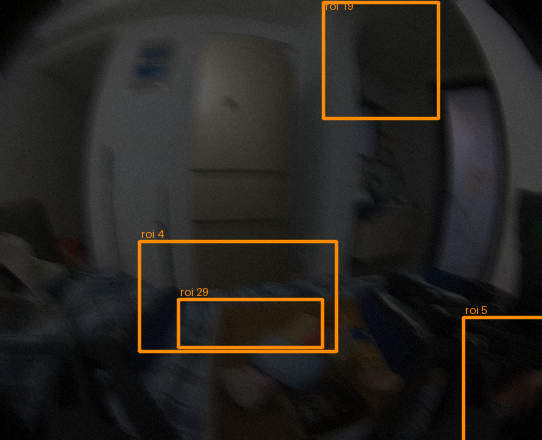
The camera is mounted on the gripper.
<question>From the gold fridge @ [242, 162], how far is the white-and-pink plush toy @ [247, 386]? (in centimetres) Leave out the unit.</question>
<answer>95.4</answer>
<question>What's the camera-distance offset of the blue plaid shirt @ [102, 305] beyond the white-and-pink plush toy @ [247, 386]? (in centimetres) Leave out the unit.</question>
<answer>6.6</answer>
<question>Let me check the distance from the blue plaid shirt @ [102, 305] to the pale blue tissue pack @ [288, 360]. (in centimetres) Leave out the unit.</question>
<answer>25.9</answer>
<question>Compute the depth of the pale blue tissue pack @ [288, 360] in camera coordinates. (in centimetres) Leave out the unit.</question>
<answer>17.4</answer>
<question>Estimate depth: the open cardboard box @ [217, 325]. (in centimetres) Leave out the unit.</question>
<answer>21.6</answer>
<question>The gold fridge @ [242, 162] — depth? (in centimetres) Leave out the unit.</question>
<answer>97.2</answer>
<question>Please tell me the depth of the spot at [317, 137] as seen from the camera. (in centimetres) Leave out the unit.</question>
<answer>129.3</answer>
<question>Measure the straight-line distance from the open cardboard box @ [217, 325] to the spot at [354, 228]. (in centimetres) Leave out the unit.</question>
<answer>139.9</answer>
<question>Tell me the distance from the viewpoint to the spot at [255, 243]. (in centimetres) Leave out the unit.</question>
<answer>108.0</answer>
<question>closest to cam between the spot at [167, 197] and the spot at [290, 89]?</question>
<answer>spot at [290, 89]</answer>
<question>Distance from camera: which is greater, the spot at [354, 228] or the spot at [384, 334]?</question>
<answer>spot at [354, 228]</answer>
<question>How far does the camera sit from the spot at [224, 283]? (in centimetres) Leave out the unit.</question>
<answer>107.9</answer>
